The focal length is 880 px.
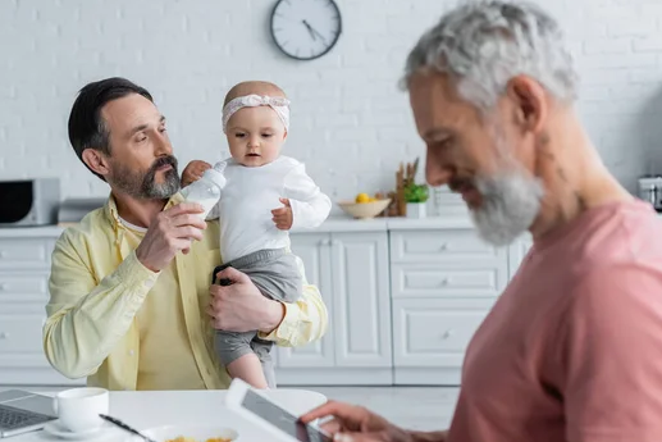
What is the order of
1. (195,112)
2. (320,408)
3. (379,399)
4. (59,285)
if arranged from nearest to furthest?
(320,408) < (59,285) < (379,399) < (195,112)

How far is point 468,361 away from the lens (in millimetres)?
1164

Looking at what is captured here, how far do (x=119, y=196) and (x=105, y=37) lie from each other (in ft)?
10.1

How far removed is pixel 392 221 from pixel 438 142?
328 centimetres

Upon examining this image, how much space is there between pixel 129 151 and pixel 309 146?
2.72m

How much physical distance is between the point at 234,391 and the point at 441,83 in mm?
480

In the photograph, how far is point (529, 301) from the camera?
1036mm

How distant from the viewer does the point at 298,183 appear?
2495 mm

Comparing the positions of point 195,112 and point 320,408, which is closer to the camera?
point 320,408

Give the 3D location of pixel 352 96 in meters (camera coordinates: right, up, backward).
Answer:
(0.12, 0.69, -4.88)

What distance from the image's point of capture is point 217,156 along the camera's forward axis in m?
4.99

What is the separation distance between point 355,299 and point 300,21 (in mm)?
1602

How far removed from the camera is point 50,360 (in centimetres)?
200

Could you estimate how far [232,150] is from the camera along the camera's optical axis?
8.10 feet

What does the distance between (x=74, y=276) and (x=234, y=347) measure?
0.42 m

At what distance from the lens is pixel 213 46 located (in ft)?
16.4

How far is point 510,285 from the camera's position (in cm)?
119

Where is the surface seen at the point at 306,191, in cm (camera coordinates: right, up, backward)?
(-7, 8, -250)

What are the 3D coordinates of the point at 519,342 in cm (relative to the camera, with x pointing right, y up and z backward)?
(22, -14, -103)

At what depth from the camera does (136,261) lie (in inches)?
76.5

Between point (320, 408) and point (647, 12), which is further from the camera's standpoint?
point (647, 12)

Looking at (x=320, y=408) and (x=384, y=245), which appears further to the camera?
(x=384, y=245)

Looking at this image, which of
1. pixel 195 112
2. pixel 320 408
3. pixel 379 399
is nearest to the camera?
pixel 320 408
